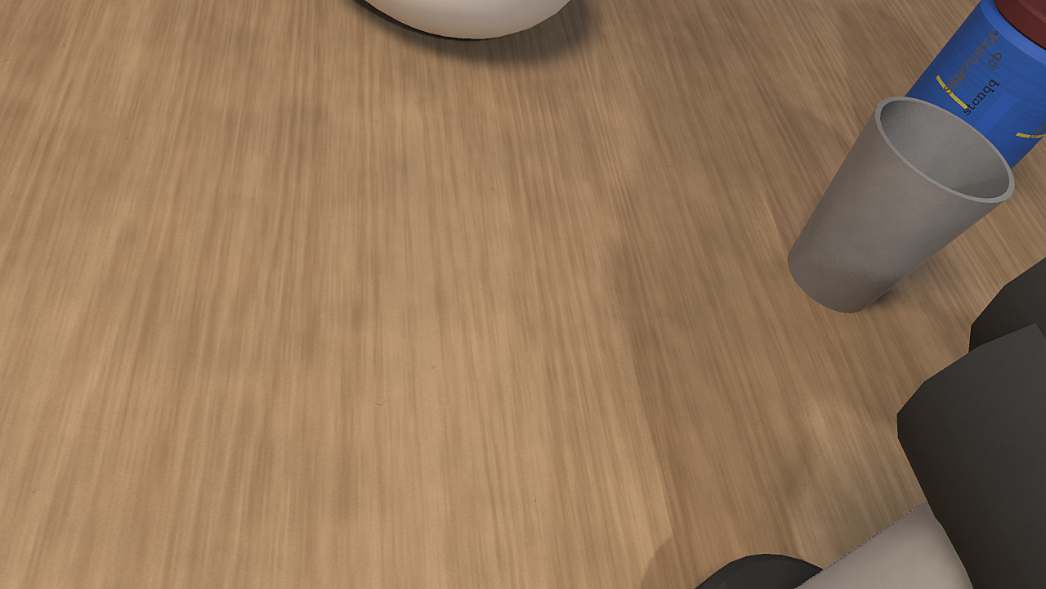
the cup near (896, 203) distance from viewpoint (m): 0.41
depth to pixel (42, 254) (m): 0.34
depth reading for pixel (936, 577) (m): 0.21
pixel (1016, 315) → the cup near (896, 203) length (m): 0.23
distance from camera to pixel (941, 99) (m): 0.53
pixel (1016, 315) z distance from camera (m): 0.20
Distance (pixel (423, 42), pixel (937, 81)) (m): 0.33
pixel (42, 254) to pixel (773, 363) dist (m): 0.35
